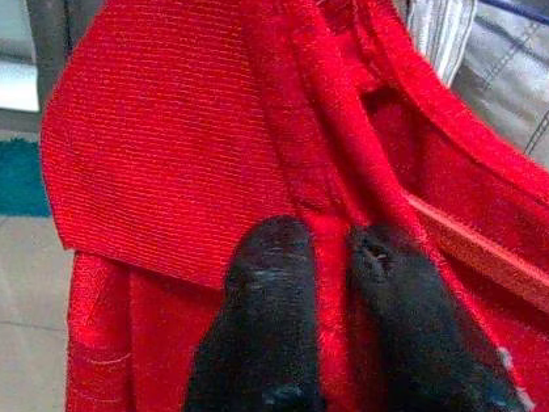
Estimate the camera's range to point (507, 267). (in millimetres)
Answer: 97
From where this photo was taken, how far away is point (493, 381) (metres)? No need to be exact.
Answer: 0.06
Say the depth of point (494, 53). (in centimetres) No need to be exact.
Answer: 54
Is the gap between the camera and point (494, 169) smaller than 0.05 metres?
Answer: No.
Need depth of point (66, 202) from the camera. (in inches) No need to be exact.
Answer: 5
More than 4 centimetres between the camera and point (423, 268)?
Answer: Yes.
